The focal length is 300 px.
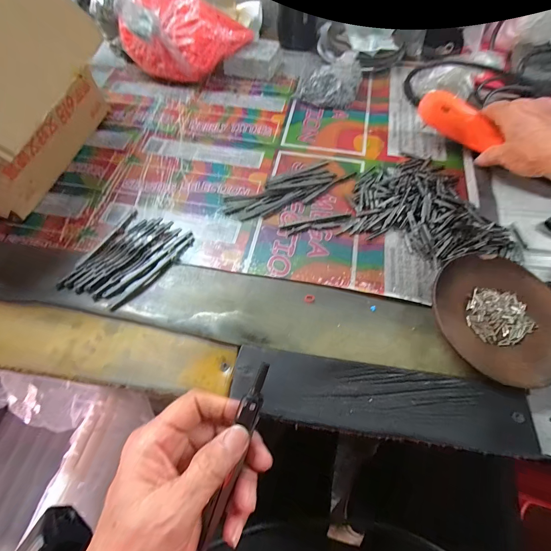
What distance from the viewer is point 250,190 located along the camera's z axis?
351 millimetres

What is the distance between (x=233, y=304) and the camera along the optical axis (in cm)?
28.0

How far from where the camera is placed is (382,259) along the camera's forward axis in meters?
0.299

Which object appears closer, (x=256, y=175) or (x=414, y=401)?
(x=414, y=401)

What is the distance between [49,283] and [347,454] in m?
0.759

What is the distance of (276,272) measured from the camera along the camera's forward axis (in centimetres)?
29.6

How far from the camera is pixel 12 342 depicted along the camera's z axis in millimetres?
267

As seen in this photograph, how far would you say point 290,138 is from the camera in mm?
391

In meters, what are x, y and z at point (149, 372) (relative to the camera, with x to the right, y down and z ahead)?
(-0.103, 0.079, 0.254)

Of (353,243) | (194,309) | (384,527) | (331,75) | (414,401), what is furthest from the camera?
(331,75)

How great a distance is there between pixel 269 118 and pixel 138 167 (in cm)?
18.5

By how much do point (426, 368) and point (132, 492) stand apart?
0.222 meters

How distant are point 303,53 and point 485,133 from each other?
0.310 m

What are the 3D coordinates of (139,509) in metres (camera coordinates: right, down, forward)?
(-0.071, 0.122, 0.162)

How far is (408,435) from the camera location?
224mm

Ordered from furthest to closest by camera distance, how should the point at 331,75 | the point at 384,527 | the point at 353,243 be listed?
the point at 331,75 > the point at 384,527 > the point at 353,243

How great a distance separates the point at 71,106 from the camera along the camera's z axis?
0.360 m

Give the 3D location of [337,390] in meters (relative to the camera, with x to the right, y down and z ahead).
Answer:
(0.049, 0.090, 0.238)

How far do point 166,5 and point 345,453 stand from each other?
94.9 centimetres

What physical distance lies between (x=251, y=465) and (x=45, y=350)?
7.89 inches

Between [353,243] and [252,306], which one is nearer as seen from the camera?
[252,306]

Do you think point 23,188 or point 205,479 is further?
point 23,188

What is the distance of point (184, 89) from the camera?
45.0cm
